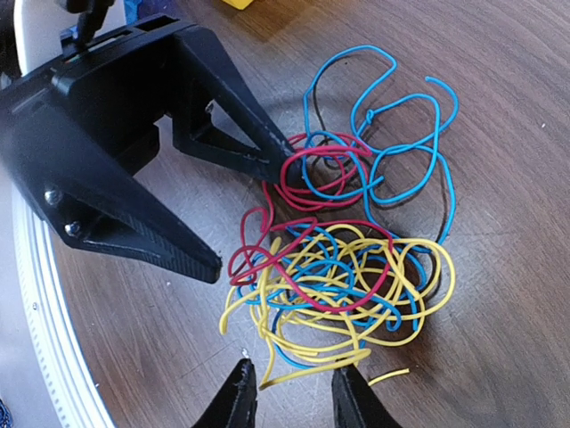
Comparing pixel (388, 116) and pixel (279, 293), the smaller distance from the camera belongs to pixel (279, 293).
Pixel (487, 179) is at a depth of 5.3 inches.
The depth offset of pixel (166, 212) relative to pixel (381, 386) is -2.1 inches.
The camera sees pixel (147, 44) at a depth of 3.8 inches.
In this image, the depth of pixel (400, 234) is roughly 5.9 inches.
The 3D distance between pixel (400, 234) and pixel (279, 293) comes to 2.7 inches.
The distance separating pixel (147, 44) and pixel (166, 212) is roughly 2.8 inches.
